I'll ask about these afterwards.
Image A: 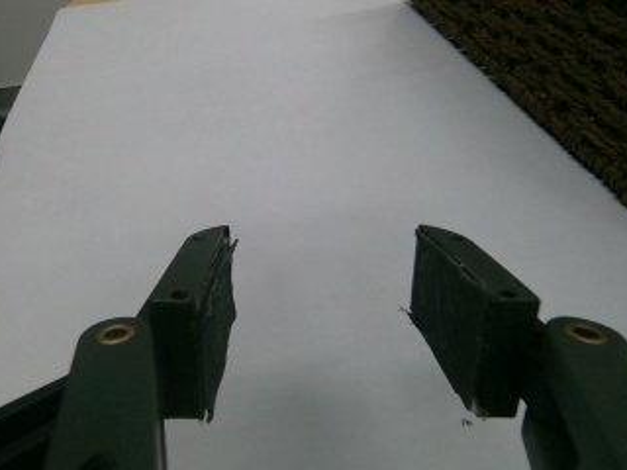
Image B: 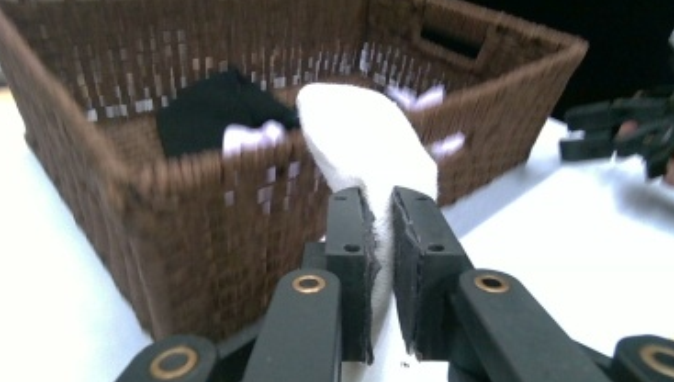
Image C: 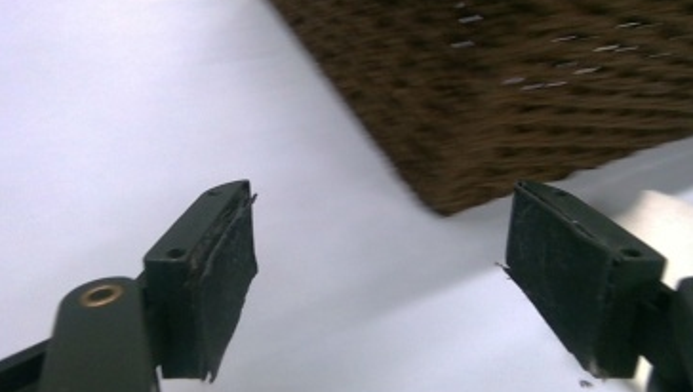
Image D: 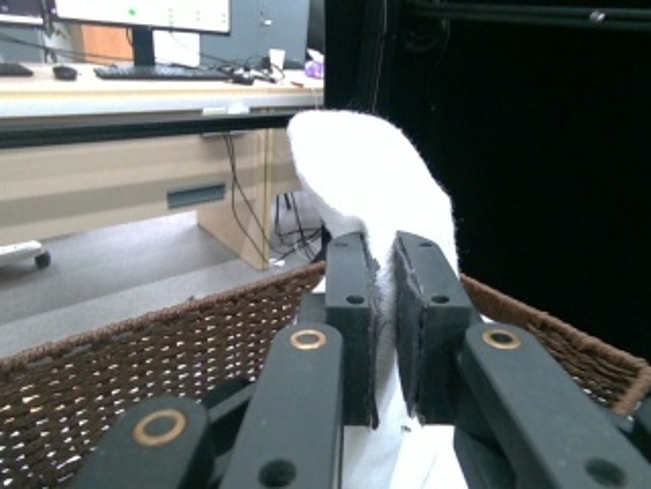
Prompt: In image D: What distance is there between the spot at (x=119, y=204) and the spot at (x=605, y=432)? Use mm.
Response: Somewhere around 1535 millimeters.

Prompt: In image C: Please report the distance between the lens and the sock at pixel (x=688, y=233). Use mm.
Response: The sock at pixel (x=688, y=233) sits about 207 millimeters away.

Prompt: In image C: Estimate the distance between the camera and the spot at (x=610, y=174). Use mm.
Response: 234 millimeters.

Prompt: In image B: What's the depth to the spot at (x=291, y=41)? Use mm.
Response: I'd say 448 millimeters.

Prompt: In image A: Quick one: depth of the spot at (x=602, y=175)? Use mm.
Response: The camera is 193 millimeters from the spot at (x=602, y=175).

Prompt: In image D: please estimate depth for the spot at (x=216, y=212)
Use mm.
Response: Maybe 1954 millimeters.

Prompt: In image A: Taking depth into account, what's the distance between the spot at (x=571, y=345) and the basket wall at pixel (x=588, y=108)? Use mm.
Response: The distance is about 166 millimeters.

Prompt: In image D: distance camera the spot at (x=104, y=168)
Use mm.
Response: Its depth is about 1345 millimeters.

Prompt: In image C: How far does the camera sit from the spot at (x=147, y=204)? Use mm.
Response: Around 180 millimeters.

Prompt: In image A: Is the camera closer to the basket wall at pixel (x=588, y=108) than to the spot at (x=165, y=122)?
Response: yes

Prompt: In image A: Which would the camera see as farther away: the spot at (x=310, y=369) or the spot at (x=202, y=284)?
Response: It's the spot at (x=310, y=369).

